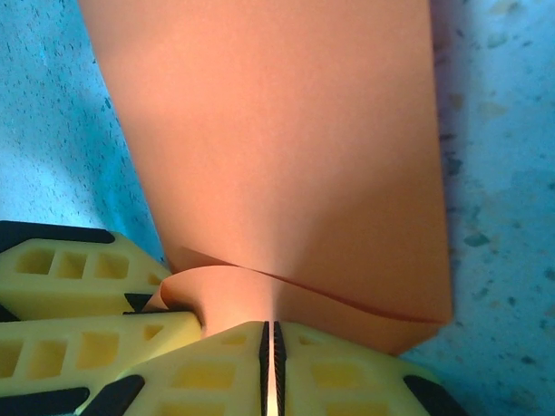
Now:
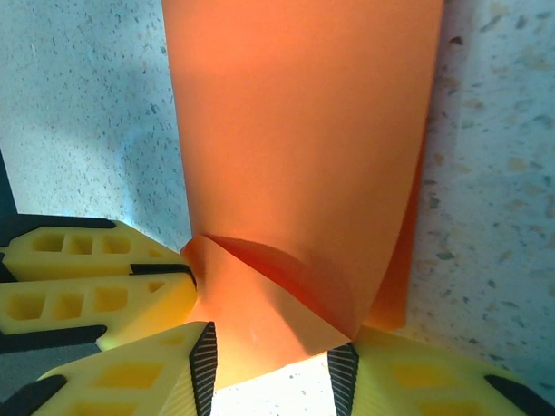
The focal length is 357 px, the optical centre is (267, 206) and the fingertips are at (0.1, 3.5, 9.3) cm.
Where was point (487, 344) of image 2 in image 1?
[550, 365]
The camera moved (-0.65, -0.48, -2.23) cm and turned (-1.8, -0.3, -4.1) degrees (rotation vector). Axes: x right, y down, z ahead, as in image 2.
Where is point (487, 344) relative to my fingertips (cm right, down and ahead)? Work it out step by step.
Match in image 1: (550, 365)
Lens distortion: small
Corrected for the turn = (550, 365) rotated by (1.8, 0.3, 4.1) degrees = (537, 372)
Disparity in x = 537 − 487 = 50 px
Pixels from centre = 537 − 267 = 270 px
Depth = (focal length × move right − pixels from centre × move ahead) / disparity = (357 × (-0.65) − 270 × (-2.23)) / 50 = (-232.05 − (-602.1)) / 50 = 370.05 / 50 = 7.4 cm
Right of the camera = (x − centre x) × depth / focal length = (487 − 267) × 7.4 / 357 = 4.6 cm
Down from the camera = (y − centre y) × depth / focal length = (344 − 206) × 7.4 / 357 = 2.9 cm
Offset = (right, down, depth) − fingertips = (4.6, 2.9, 7.4) − (0.1, 3.5, 9.3) = (4.5, -0.6, -1.9) cm
Is that point where the fingertips would close? maybe
